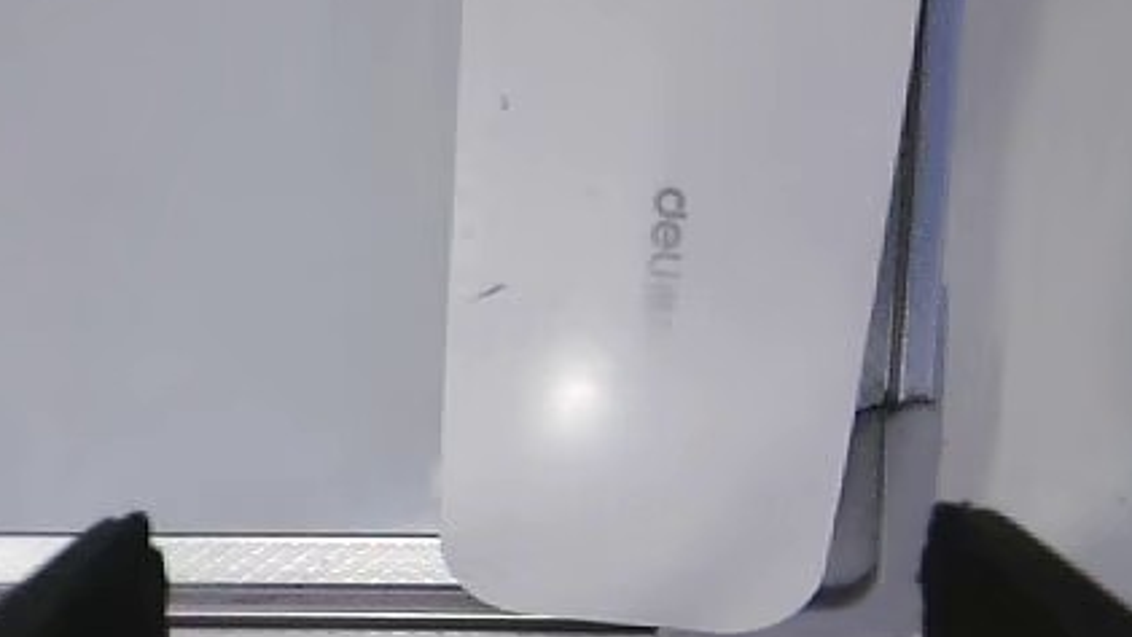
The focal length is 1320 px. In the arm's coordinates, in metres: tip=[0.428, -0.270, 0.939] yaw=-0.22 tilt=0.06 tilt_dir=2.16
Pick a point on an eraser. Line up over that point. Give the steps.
Eraser: pixel (676, 194)
Going straight down, the gripper lands at: (551, 282)
Gap right in the image ≈ 0.018 m
Gap up in the image ≈ 0.013 m
Image right, in the arm's axes = (cos(yaw), sin(yaw)) = (cos(-0.22), sin(-0.22)) = (0.976, -0.218)
Image up, in the arm's axes = (-sin(yaw), cos(yaw)) = (0.218, 0.976)
Move = gap right · image right + gap up · image up = 0.018 · (0.976, -0.218) + 0.013 · (0.218, 0.976) = (0.020, 0.009) m
Goal = tip + move = (0.428, -0.270) + (0.020, 0.009) = (0.448, -0.261) m
Length of the move = √(0.020² + 0.009²) = 0.022 m
Lined up before the move (within 0.02 m)? 0.022 ≥ 0.02, so no
